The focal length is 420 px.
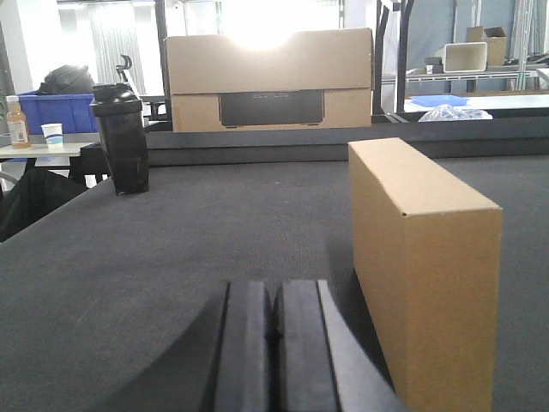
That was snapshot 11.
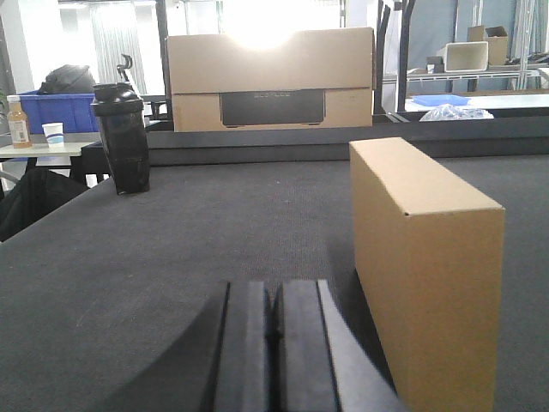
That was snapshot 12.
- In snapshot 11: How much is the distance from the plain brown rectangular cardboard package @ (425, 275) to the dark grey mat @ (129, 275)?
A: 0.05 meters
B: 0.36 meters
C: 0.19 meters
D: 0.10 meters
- B
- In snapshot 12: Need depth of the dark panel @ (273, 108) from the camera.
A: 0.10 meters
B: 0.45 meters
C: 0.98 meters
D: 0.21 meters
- C
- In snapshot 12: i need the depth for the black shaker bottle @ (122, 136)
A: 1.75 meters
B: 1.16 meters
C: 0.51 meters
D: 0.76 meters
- D
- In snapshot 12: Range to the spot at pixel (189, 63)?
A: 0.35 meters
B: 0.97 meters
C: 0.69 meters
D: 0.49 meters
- B
